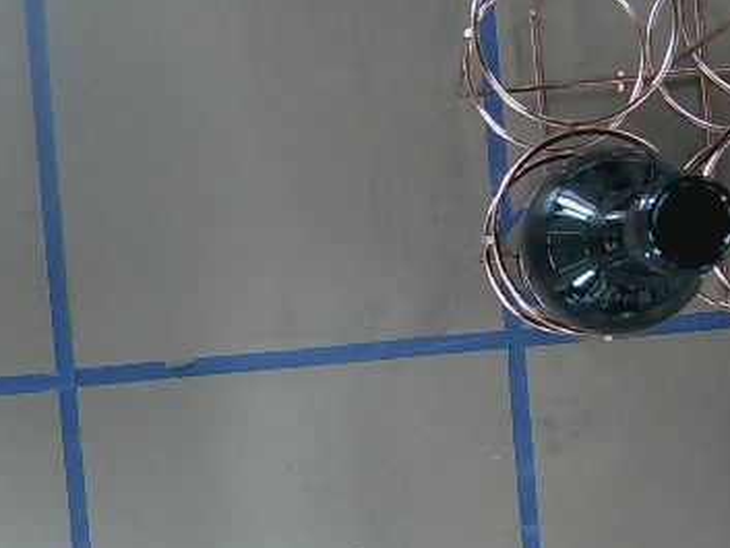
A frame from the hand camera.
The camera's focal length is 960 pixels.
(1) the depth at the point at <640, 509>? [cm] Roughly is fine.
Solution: ~50 centimetres.
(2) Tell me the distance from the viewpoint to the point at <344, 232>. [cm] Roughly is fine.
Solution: ~52 centimetres.
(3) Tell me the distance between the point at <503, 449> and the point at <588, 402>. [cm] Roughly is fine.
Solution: ~5 centimetres.
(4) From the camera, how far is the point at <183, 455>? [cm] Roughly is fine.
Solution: ~52 centimetres.
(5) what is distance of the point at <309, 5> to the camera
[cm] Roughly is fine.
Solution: ~53 centimetres.
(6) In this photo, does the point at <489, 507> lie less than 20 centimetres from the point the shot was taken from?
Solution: No.
